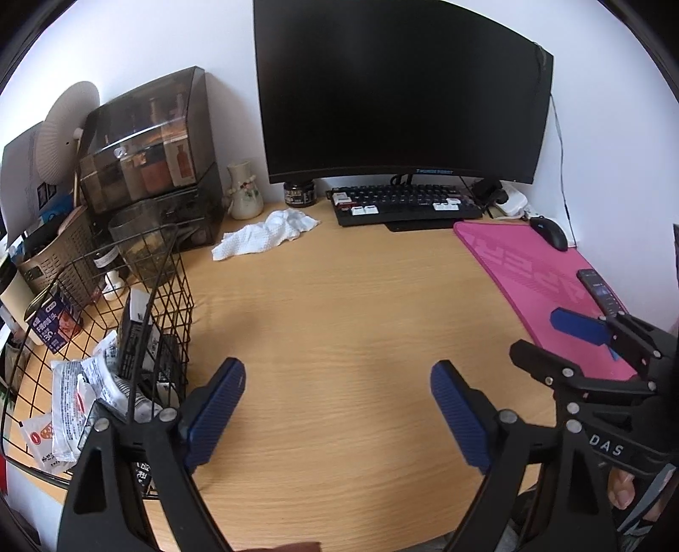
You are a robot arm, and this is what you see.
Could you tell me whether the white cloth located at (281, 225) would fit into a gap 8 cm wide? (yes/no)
yes

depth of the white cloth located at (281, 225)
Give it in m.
0.401 m

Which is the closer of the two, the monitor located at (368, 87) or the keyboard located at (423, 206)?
the monitor

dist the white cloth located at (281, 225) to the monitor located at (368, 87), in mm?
253 mm

